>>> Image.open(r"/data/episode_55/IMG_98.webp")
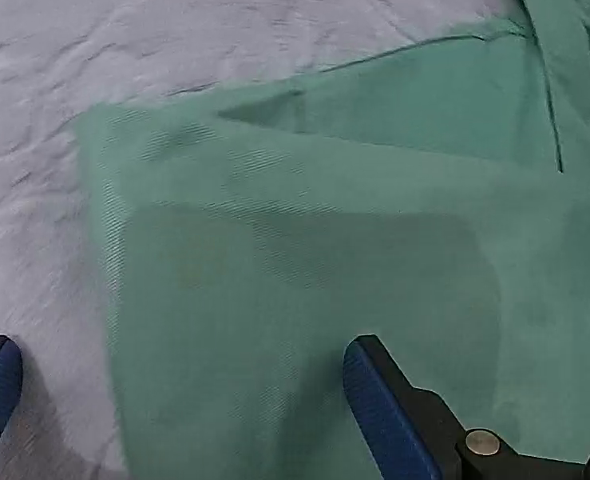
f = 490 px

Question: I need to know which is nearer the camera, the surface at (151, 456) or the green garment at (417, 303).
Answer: The surface at (151, 456)

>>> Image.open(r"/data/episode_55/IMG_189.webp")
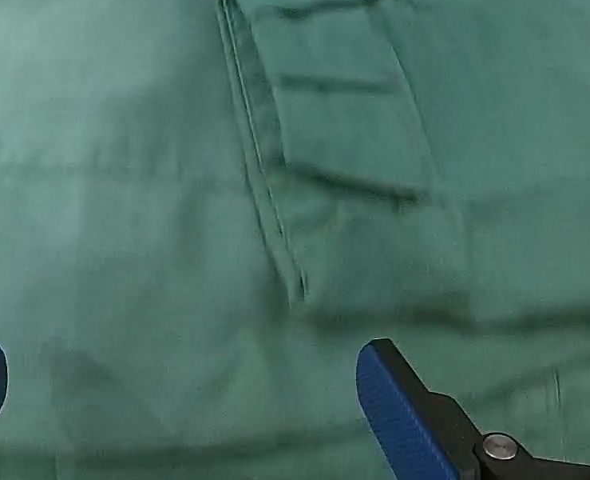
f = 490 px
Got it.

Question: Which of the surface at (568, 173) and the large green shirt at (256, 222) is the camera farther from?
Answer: The surface at (568, 173)

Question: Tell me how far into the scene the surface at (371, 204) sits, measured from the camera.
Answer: 15.8 cm

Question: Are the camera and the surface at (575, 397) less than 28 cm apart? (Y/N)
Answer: Y

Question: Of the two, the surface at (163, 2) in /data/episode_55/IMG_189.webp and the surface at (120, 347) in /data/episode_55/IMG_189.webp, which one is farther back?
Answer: The surface at (163, 2) in /data/episode_55/IMG_189.webp

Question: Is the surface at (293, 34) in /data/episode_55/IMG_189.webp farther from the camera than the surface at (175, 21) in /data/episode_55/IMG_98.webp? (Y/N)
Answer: Y

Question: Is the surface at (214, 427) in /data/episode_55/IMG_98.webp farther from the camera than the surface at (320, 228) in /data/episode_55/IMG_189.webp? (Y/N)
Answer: N

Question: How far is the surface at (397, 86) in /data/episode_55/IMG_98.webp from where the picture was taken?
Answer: 14.9 cm

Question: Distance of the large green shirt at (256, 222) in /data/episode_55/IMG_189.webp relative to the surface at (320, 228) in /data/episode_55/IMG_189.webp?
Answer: 2.1 cm

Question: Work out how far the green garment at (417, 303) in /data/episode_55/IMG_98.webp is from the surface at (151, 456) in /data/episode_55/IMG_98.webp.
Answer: 7.8 cm

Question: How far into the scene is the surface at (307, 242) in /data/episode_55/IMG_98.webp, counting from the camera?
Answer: 12.2 cm

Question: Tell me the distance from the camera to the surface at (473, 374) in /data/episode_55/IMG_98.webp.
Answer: 13.6 cm

